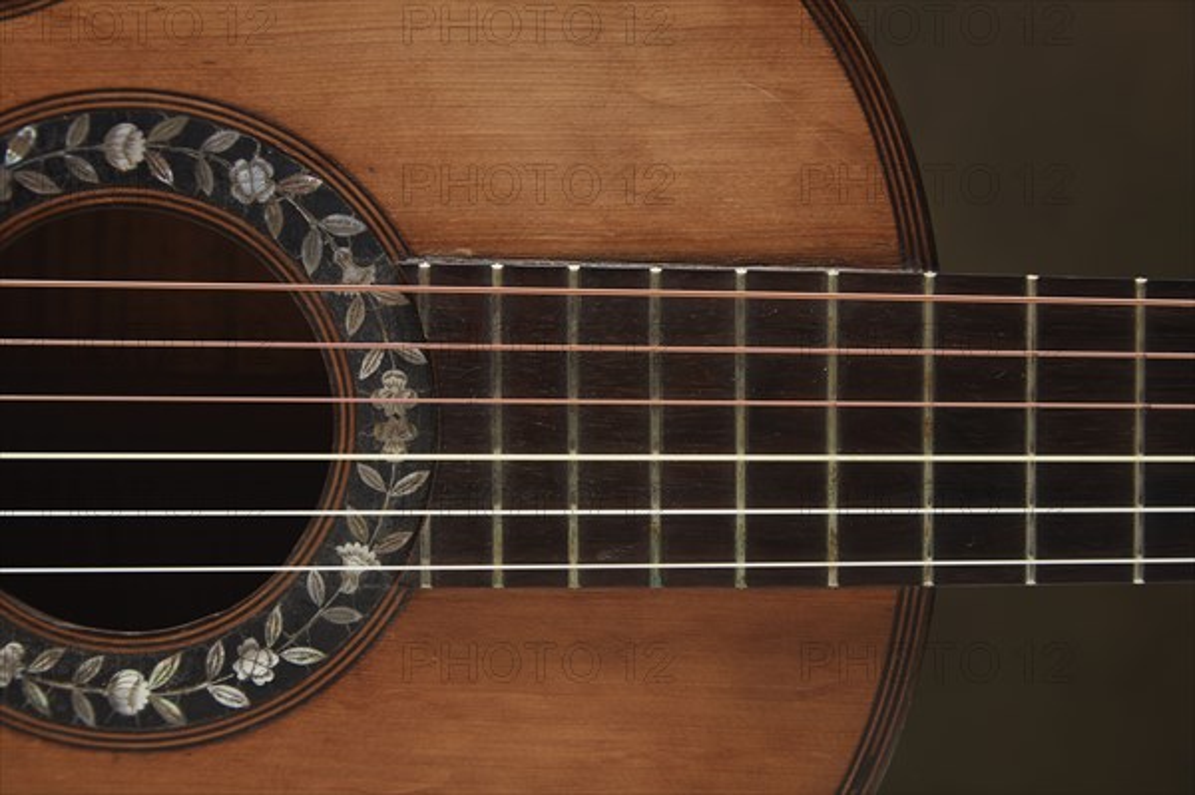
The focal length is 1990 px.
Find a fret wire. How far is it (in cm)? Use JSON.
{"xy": [494, 429], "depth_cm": 37.4}
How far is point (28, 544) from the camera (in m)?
0.42
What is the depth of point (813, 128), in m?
0.38
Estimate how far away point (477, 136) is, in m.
0.38
